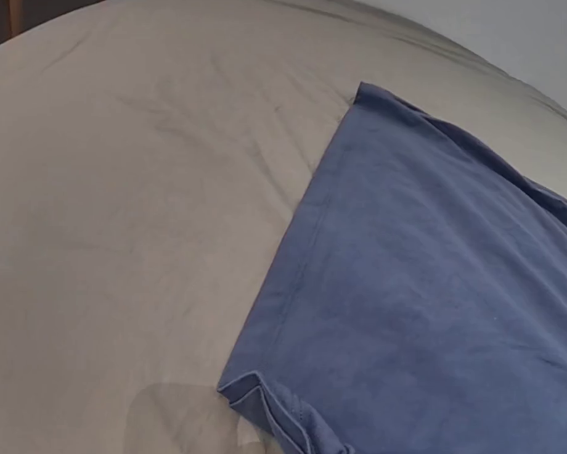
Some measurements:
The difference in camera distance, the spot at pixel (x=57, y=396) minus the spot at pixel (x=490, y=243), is -13 centimeters.
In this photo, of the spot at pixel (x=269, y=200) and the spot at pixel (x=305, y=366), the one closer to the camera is the spot at pixel (x=305, y=366).
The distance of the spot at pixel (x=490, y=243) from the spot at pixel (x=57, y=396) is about 33 centimeters.
